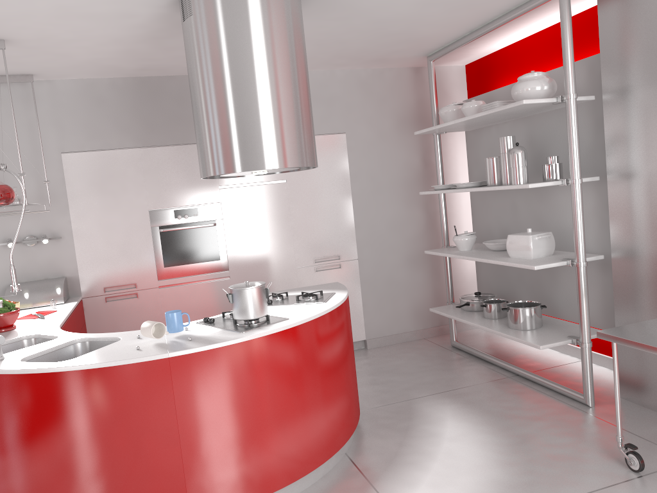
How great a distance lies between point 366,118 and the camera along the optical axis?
5259 mm

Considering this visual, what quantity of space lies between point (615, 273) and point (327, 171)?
256 centimetres

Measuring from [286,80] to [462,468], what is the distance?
7.22ft

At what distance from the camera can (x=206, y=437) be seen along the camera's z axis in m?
2.58

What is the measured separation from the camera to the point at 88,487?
8.19 ft

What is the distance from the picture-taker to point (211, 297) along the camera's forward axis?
492 cm

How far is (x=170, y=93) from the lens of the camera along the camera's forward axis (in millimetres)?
4722

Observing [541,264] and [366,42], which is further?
[366,42]

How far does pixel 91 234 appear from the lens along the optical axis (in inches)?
181

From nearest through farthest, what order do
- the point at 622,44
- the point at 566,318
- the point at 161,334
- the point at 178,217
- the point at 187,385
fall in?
the point at 187,385 < the point at 161,334 < the point at 622,44 < the point at 566,318 < the point at 178,217

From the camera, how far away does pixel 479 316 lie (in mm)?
4499

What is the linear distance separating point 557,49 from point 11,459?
4385mm

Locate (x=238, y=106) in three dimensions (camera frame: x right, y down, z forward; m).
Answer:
(-0.44, -0.69, 2.80)

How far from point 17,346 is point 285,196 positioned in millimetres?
2540

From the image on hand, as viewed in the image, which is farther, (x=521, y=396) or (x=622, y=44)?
(x=521, y=396)

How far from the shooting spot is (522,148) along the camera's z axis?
12.1 feet

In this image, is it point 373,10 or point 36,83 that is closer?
point 373,10

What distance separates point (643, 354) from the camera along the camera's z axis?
346cm

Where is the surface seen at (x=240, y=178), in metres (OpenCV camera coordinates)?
(-0.77, -0.59, 4.94)

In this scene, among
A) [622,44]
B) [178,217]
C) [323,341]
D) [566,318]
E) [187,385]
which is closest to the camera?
[187,385]

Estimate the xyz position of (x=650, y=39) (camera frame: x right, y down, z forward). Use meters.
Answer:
(1.78, -1.14, 3.14)

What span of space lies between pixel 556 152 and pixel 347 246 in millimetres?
2010

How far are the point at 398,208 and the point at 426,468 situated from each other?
2.85 metres
